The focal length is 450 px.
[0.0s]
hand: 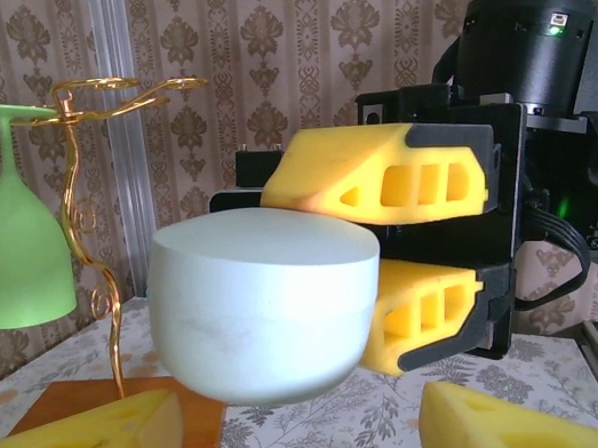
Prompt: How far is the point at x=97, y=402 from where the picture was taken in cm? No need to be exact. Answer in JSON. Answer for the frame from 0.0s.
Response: {"value_cm": 47}

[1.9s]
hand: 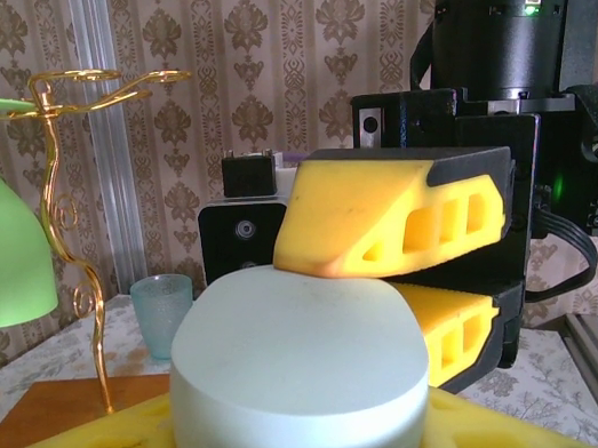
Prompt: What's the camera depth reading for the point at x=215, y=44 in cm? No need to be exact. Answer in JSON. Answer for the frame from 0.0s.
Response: {"value_cm": 70}

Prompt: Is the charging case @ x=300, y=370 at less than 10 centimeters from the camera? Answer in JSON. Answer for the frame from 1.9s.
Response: {"value": true}

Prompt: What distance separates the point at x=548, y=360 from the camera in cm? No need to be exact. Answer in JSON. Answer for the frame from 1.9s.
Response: {"value_cm": 53}

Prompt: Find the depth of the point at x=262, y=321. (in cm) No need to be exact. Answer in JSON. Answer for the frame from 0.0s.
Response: {"value_cm": 7}

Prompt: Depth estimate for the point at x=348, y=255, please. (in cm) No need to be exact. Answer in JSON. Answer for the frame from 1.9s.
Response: {"value_cm": 9}

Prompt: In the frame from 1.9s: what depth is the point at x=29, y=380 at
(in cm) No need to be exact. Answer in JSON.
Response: {"value_cm": 54}

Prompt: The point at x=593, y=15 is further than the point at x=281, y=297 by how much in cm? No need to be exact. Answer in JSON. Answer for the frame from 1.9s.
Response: {"value_cm": 13}

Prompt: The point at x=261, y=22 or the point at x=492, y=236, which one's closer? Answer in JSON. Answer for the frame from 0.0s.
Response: {"value": "point at x=492, y=236"}

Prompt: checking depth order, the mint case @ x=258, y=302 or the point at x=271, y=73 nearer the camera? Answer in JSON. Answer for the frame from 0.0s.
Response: {"value": "mint case @ x=258, y=302"}

